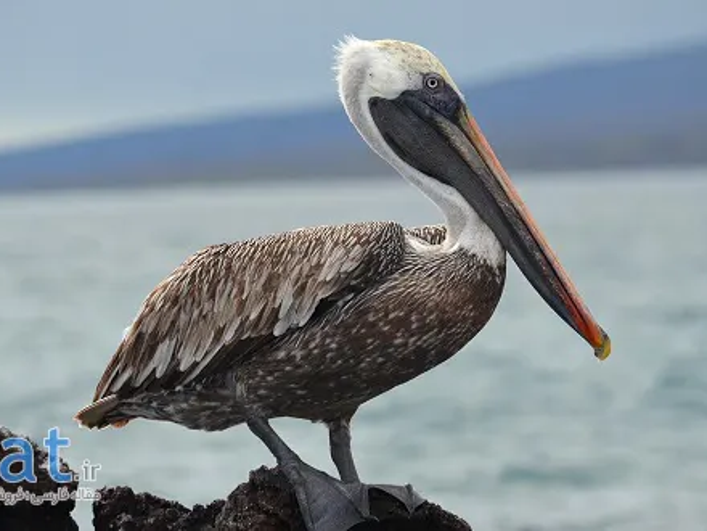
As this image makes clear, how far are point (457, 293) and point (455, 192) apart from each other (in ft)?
1.85

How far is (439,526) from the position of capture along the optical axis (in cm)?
1028

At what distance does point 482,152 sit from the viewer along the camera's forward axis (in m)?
10.4

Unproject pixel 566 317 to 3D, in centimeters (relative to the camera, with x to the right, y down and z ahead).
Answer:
(68, 17, 1021)

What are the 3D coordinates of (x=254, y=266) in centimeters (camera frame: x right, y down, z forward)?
(-32, 0, 1027)

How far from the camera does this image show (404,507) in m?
10.3

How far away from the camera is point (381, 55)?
409 inches

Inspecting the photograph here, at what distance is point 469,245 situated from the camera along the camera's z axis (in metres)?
10.2

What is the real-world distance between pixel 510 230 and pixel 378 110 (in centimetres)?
62

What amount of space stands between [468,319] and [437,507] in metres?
0.70

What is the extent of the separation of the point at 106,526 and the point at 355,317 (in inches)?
48.4

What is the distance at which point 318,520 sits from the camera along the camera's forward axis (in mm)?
9883

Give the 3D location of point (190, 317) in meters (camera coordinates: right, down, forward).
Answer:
(-0.53, 0.17, 10.37)

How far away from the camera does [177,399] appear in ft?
34.2

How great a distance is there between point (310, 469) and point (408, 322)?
1.95 ft

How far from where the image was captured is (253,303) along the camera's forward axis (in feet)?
33.3

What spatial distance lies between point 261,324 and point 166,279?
714 millimetres

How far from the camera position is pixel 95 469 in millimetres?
10693
